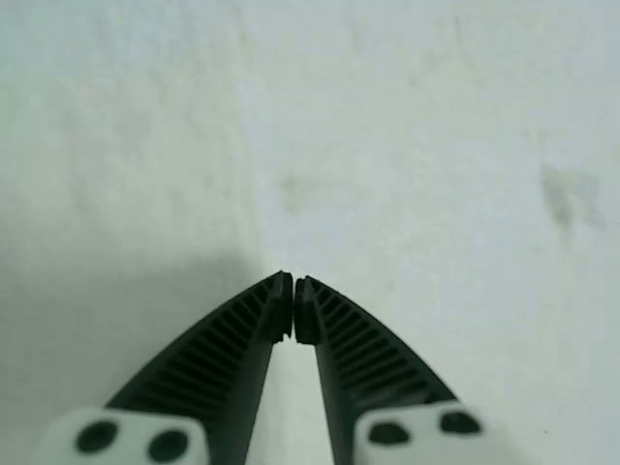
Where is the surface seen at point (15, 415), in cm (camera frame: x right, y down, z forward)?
(-8.4, 5.0, 12.0)

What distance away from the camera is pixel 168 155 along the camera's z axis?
140 mm

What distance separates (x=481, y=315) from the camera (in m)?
0.17

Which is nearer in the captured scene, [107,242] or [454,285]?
[107,242]

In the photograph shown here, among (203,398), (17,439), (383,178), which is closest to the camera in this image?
(203,398)

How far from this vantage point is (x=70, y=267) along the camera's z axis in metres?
0.13

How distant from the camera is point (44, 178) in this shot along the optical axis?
0.422 ft

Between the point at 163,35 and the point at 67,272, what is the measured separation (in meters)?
0.08

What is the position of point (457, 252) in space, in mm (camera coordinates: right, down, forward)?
(54, 8, 169)

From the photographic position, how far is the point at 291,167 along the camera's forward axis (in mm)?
148

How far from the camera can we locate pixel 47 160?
129 mm

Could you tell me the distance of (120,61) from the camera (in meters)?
0.14

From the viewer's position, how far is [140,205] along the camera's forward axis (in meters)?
0.14

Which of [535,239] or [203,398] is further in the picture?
[535,239]

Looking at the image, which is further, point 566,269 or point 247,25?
point 566,269

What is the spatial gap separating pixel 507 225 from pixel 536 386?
0.221 ft

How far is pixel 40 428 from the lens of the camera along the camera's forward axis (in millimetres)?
124

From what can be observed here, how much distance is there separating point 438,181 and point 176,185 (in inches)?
3.72

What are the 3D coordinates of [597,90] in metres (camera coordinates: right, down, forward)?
(0.124, -0.063, 0.194)

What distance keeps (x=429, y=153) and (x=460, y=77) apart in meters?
0.03

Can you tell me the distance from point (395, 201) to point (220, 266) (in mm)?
67

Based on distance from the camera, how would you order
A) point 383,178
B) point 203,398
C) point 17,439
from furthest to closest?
1. point 383,178
2. point 17,439
3. point 203,398

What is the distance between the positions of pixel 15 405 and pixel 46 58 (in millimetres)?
99
